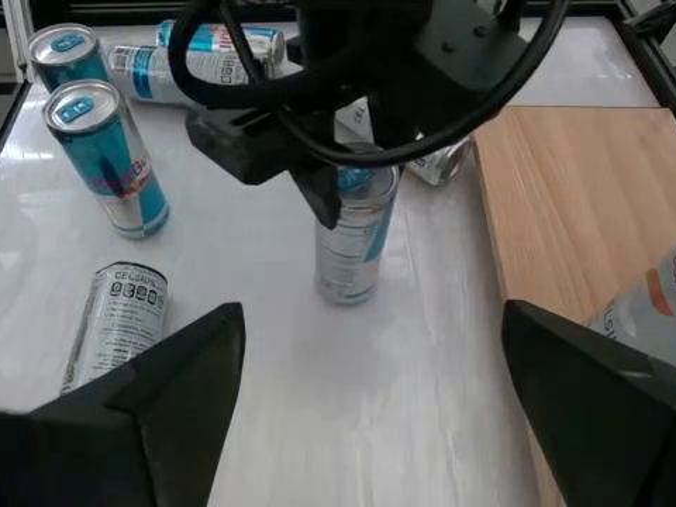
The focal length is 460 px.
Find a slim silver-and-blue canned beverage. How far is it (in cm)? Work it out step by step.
Location: (65, 47)
Opposite edges: (32, 62), (98, 48)
Apparent size = √((98 − 32)² + (62 − 48)²) = 67 px
Real size ≈ 4.9 cm
Depth = focal length × real size / apparent size = 460 × 4.9 / 67 = 33.6 cm
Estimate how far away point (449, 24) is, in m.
0.185
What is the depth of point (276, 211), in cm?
43.2
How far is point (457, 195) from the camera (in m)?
0.440
